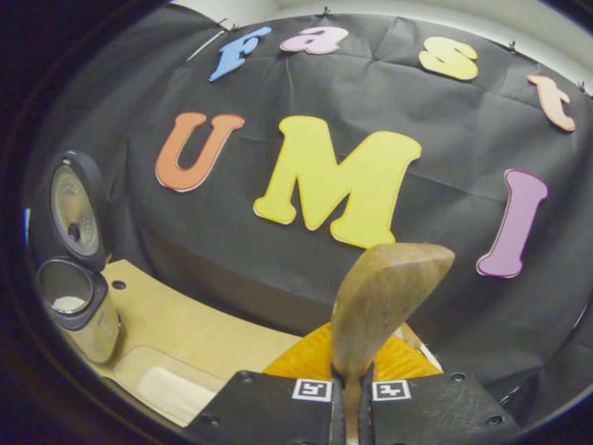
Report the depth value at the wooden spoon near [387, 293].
2.7 inches.

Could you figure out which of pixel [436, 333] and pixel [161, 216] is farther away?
Pixel [161, 216].

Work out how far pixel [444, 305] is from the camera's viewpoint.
16.3 inches.

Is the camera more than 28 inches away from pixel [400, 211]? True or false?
False.

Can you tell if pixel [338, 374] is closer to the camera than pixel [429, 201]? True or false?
True.

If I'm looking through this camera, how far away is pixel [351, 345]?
2.9 inches.

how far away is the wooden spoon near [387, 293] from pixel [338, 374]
1.9 inches.

